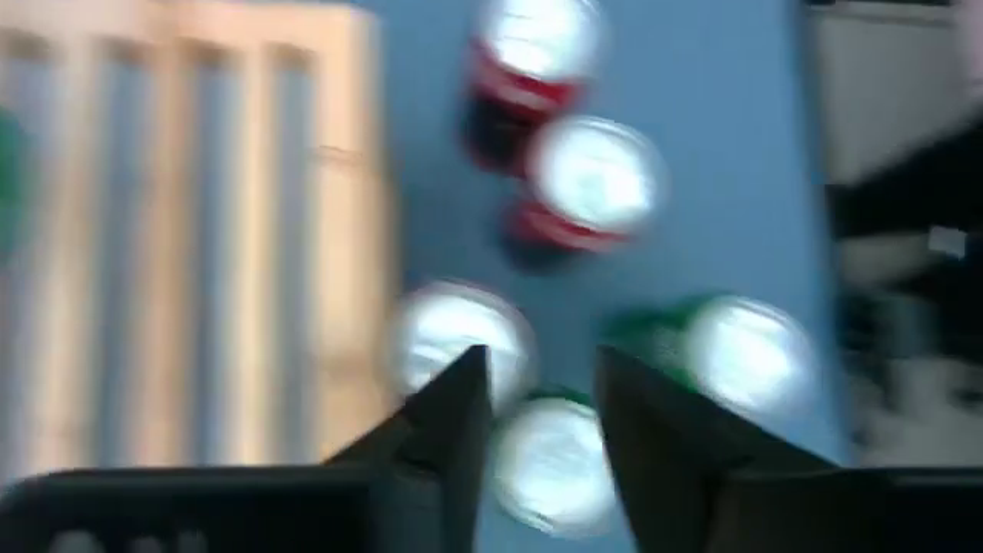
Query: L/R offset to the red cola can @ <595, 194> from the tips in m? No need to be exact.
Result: right 0.03 m
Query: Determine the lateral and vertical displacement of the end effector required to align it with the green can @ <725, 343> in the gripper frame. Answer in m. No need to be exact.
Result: right 0.09 m, down 0.05 m
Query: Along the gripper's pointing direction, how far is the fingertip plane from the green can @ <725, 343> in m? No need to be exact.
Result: 0.11 m
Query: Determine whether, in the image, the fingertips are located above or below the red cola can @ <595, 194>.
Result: below
